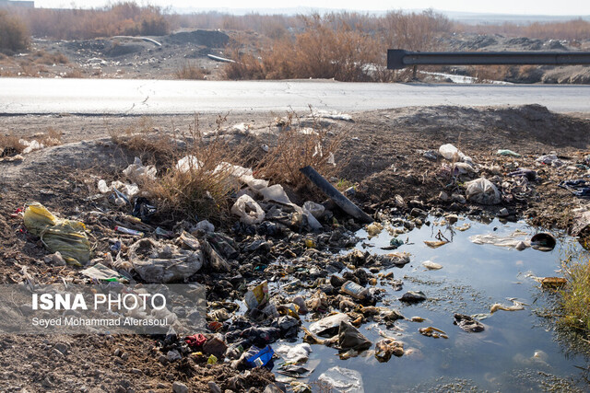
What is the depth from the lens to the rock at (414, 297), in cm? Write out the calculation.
Edges: (399, 298), (426, 298)
True size parallel to the image plane ≈ 23.4 cm
Size in the image = 426 - 399 = 27 px
Focal length ≈ 520 px
Distance = focal length · true size / size in the image = 520 · 23.4 / 27 = 450.7 cm
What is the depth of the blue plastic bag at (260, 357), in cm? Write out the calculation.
Edges: (249, 364), (273, 350)
True size parallel to the image plane ≈ 19.4 cm
Size in the image = √((273 - 249)² + (364 - 350)²) = 28 px
Distance = focal length · true size / size in the image = 520 · 19.4 / 28 = 360.3 cm
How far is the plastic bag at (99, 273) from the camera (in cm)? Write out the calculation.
Edges: (80, 272), (124, 277)
True size parallel to the image plane ≈ 35.6 cm
Size in the image = √((124 - 80)² + (277 - 272)²) = 44 px
Distance = focal length · true size / size in the image = 520 · 35.6 / 44 = 420.7 cm
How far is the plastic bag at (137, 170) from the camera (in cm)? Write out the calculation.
Edges: (128, 165), (154, 178)
True size parallel to the image plane ≈ 32.8 cm
Size in the image = √((154 - 128)² + (178 - 165)²) = 29 px
Distance = focal length · true size / size in the image = 520 · 32.8 / 29 = 588.1 cm
